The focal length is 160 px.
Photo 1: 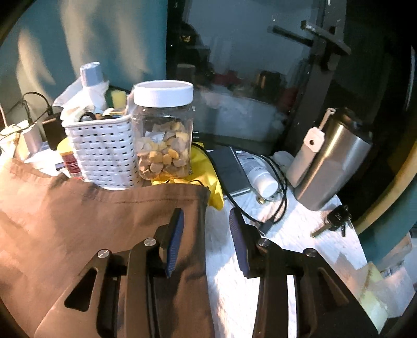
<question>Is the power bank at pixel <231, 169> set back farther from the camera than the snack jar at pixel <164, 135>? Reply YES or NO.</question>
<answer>YES</answer>
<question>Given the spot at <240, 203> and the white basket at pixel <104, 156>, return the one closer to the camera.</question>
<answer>The white basket at pixel <104, 156></answer>
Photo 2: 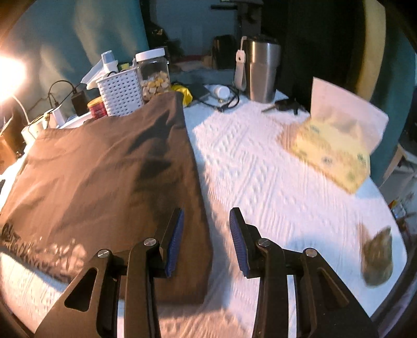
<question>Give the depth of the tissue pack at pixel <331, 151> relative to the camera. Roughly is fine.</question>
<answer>16 cm</answer>
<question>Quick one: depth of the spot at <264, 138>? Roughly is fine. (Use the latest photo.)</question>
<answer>25 cm</answer>
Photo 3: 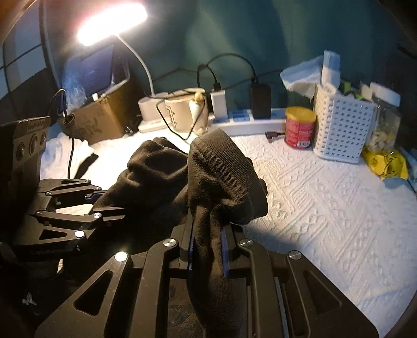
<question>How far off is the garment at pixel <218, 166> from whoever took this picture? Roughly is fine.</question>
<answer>10 cm</answer>
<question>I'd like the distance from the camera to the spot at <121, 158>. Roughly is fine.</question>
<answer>33 cm</answer>
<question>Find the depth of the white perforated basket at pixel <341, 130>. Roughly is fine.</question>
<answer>18 cm</answer>
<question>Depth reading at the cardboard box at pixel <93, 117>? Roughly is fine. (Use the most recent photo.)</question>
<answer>35 cm</answer>
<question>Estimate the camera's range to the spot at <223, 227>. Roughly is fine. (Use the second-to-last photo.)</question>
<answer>15 cm</answer>
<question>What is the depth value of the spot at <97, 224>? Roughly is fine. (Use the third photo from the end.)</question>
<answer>15 cm</answer>
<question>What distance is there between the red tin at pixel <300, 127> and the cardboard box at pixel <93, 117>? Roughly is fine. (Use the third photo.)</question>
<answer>49 cm</answer>
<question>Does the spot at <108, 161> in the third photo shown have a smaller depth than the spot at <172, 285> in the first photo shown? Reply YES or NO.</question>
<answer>NO</answer>
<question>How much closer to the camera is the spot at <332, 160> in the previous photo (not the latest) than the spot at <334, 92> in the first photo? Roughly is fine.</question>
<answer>8 cm</answer>
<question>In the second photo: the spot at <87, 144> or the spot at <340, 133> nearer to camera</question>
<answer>The spot at <340, 133></answer>
